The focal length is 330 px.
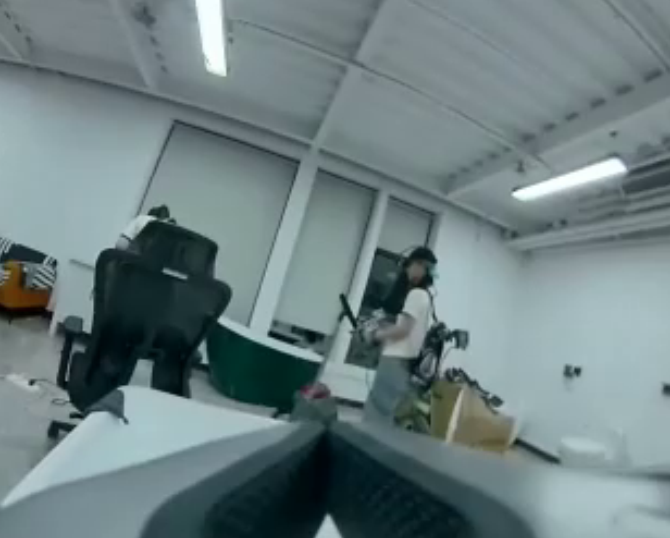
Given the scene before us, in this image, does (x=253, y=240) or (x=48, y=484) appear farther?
(x=253, y=240)

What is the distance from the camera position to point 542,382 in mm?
3346

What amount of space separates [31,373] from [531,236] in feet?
16.25

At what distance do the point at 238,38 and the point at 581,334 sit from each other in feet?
14.33

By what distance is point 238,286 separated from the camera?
336.0cm

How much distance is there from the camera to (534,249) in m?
4.08

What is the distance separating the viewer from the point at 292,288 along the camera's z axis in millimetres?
3523

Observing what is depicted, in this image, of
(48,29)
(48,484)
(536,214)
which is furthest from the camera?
(536,214)

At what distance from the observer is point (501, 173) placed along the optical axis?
114.09 inches

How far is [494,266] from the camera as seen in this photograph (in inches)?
160.57

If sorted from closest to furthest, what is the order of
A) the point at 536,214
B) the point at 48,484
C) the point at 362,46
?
the point at 48,484, the point at 362,46, the point at 536,214

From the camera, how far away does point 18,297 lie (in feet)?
7.12

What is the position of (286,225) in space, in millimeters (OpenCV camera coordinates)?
(-520, -465, 3437)

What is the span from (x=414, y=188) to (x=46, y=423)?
4.03 metres

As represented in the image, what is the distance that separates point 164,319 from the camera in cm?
110.5

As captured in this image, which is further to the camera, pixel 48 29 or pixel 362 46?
pixel 48 29

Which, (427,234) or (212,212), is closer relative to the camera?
(212,212)

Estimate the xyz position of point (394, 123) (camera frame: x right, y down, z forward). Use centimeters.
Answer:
(57.6, -137.5, 291.7)

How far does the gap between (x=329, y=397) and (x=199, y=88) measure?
3238 mm

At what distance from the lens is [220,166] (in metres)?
3.36

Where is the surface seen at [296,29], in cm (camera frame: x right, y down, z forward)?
(-25.8, -173.6, 203.3)

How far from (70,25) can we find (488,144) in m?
4.18

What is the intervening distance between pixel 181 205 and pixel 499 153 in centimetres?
327.4
